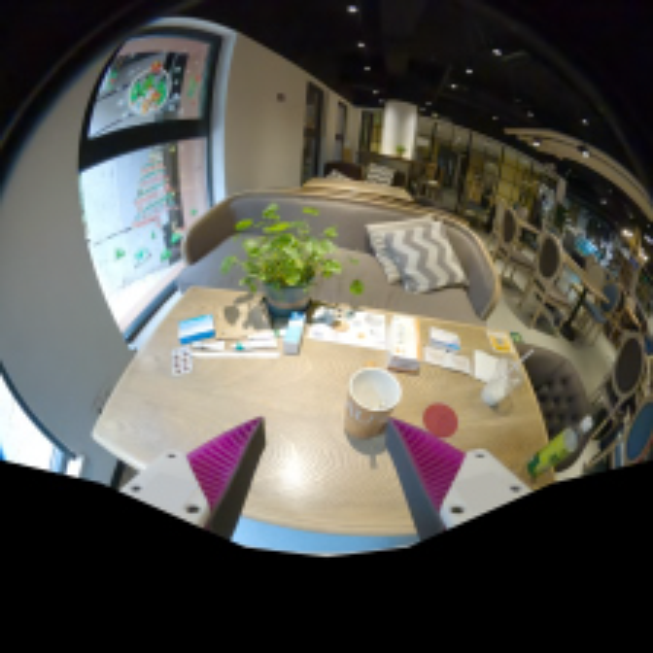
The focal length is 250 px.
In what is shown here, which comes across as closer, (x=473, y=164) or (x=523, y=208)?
(x=523, y=208)

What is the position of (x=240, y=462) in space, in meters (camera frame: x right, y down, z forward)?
(-0.039, 0.060, 0.096)

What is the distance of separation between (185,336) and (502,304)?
2.847 m

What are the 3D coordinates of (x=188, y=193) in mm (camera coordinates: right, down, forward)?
(-954, -895, 1367)

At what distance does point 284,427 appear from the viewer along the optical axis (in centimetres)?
48.0

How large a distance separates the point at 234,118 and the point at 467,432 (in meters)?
2.255

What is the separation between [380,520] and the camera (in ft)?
1.122

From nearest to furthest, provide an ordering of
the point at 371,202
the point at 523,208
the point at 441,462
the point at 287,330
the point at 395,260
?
the point at 441,462, the point at 287,330, the point at 395,260, the point at 371,202, the point at 523,208

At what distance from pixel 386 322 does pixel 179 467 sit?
72.0 centimetres

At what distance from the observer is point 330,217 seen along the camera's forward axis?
1528 millimetres

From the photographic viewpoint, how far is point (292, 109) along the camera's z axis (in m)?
2.170

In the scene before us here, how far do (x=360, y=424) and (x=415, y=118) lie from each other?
5.400 meters

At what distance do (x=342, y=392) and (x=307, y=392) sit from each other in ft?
0.256

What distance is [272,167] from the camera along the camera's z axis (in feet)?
7.390

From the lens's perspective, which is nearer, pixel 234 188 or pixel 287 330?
pixel 287 330

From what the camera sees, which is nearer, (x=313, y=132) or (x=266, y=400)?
(x=266, y=400)

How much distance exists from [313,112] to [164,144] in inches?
128.58

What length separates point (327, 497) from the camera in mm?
376

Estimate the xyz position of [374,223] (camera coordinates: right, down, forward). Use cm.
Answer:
(29.3, -64.4, 149.9)

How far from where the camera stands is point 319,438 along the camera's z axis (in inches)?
18.39

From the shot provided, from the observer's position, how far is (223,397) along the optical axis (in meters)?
0.514

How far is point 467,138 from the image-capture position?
3.898m

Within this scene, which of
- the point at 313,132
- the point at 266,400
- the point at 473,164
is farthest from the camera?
the point at 473,164
